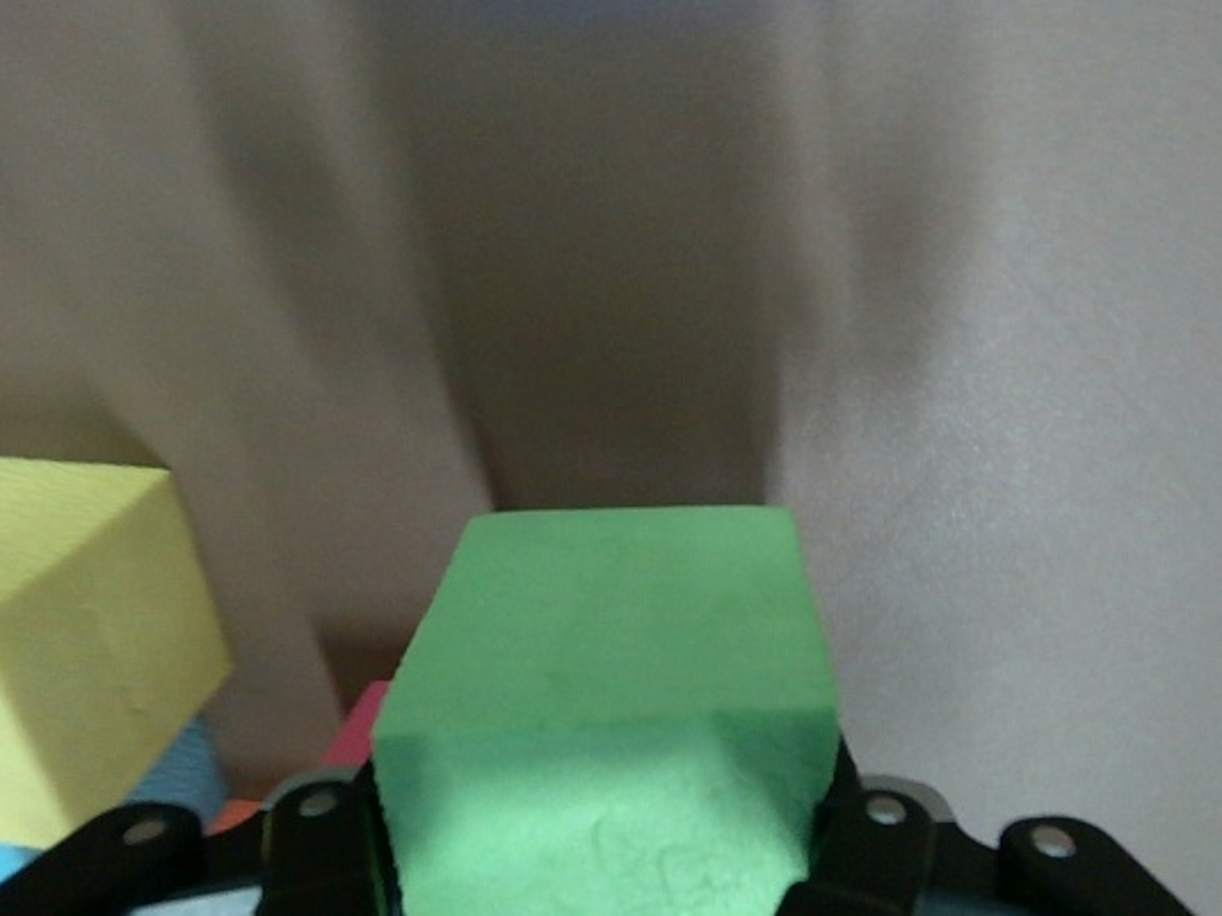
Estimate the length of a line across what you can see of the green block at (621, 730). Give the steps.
True span ≈ 5.8 cm
Endpoints: (375, 730), (837, 730)
Span in the image = 837 - 375 = 462 px
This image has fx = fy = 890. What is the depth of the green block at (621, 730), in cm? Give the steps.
Distance = focal length · true span / span in the image = 890 · 5.8 / 462 = 11.2 cm
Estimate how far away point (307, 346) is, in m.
0.193
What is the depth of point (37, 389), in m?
0.209
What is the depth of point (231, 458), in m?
0.210
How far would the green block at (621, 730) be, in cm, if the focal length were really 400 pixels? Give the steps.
Distance = focal length · true span / span in the image = 400 · 5.8 / 462 = 5.0 cm
